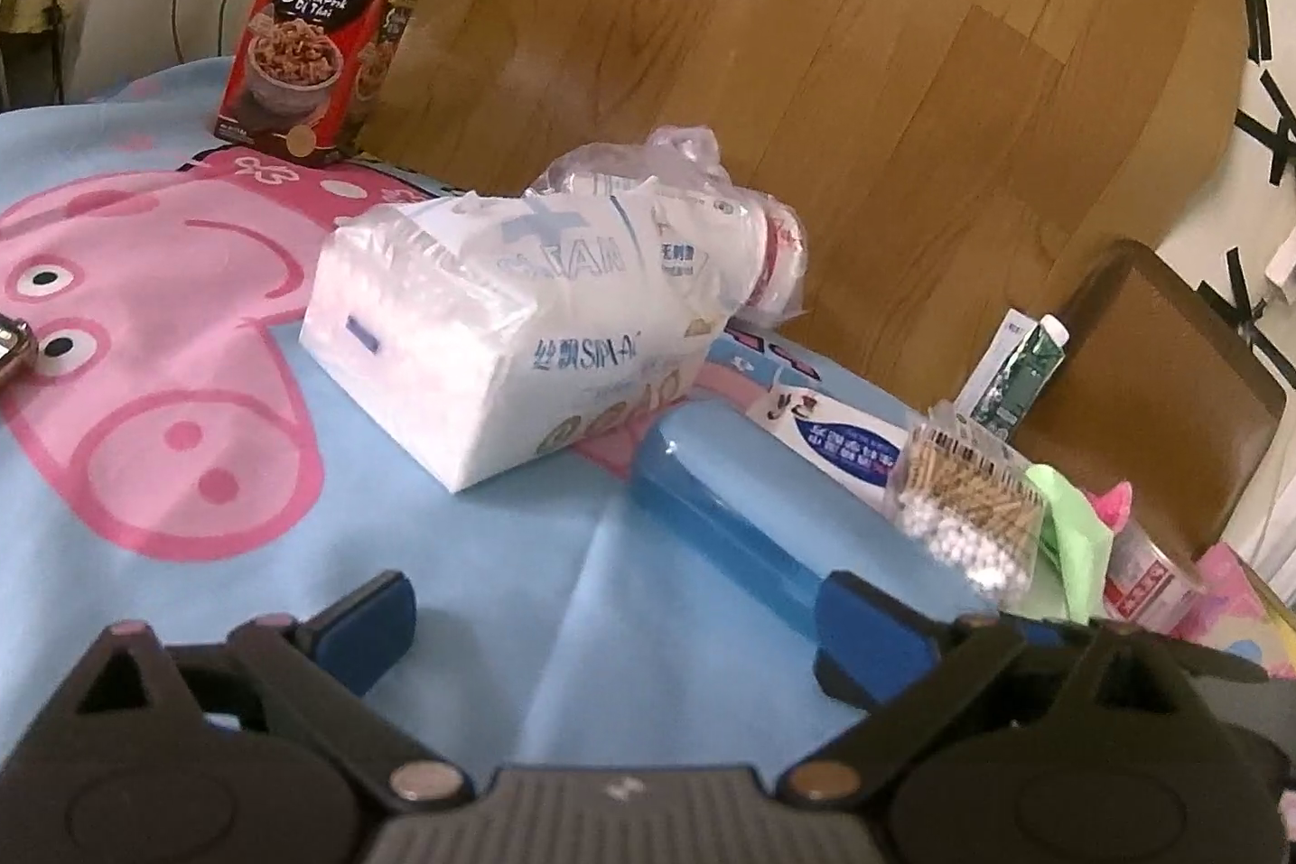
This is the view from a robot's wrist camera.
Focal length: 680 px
Q1. the tissue pack at pixel column 495, row 329 broader than 33 millimetres
A1. yes

Q2. the depth at the tissue pack at pixel column 495, row 329?
A2. 166 millimetres

Q3. How far is the blue cloth at pixel column 574, row 636 from me, looking through this camera?
A3. 163 millimetres

